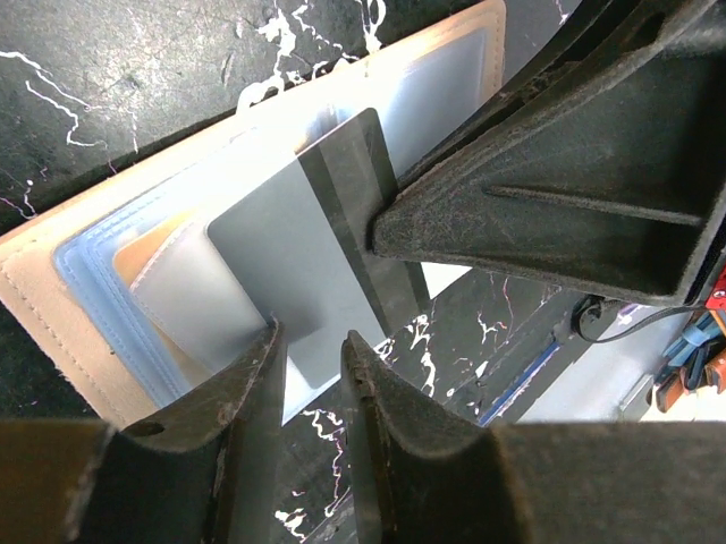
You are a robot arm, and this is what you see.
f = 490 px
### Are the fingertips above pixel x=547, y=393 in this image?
yes

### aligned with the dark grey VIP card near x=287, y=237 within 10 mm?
no

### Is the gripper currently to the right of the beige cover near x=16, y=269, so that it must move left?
yes

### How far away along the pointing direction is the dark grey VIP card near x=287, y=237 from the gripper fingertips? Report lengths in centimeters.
1.4 cm

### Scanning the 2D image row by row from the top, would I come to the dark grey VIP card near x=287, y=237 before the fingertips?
yes

